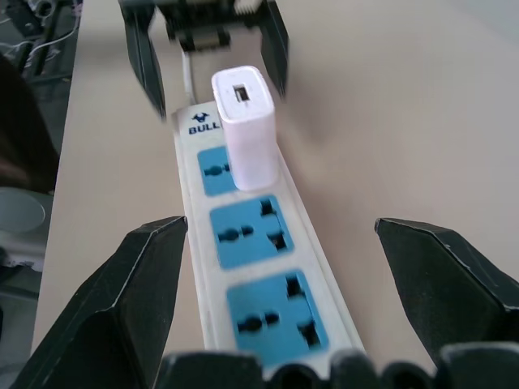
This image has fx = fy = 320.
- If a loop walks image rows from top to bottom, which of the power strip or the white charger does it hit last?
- the power strip
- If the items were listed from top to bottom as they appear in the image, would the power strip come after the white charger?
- yes
